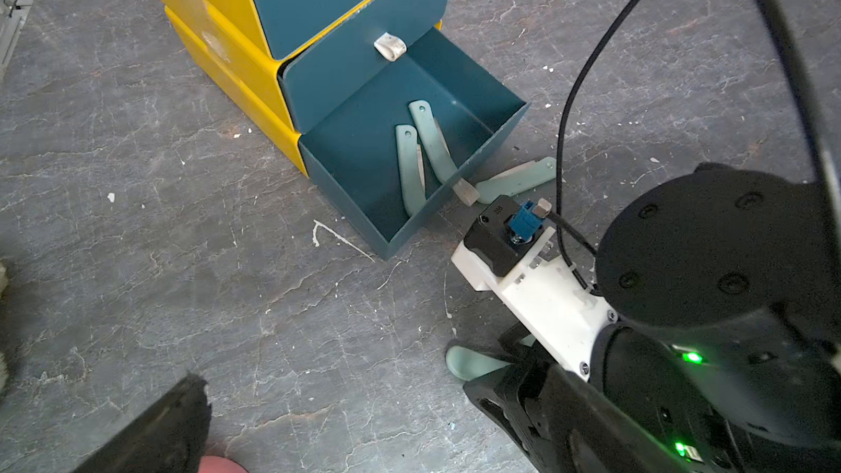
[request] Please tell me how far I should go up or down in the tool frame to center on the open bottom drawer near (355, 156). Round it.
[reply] down by 4 centimeters
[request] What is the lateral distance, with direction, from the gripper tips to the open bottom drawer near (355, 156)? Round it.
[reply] left by 2 centimeters
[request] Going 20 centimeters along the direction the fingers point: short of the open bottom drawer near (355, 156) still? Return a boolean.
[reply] true
